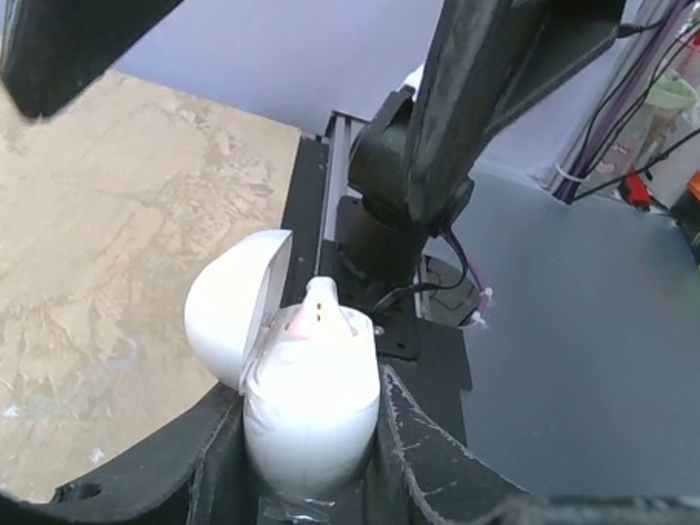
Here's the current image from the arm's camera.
range to the spot at (310,401)	0.10 m
the spot at (637,428) depth (from camera)	0.47 m
more remote of the spot at (425,277) and the spot at (539,180)	the spot at (539,180)
closer: the spot at (433,321) or the spot at (328,2)	the spot at (433,321)
depth to the spot at (30,485)	0.30 m
